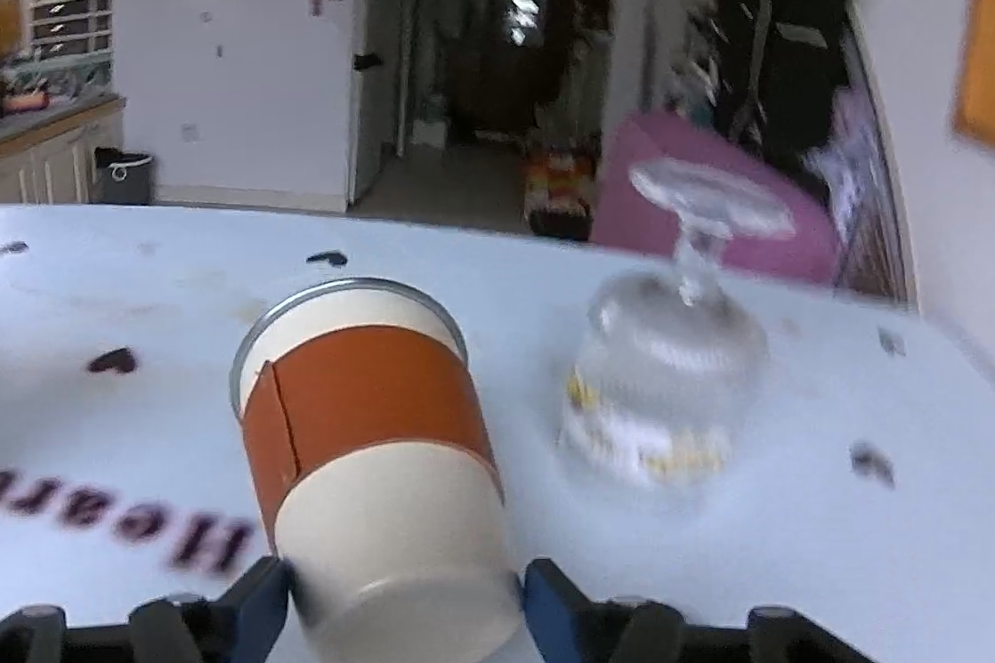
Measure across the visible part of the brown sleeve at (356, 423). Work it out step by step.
Actual span ~ 5.7 cm
Endpoints: (246, 453), (475, 391)
Apparent span = sqrt((475 - 246)**2 + (453 - 391)**2) = 237 px
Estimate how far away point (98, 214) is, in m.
0.505
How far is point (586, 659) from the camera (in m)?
0.093
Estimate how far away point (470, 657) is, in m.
0.133
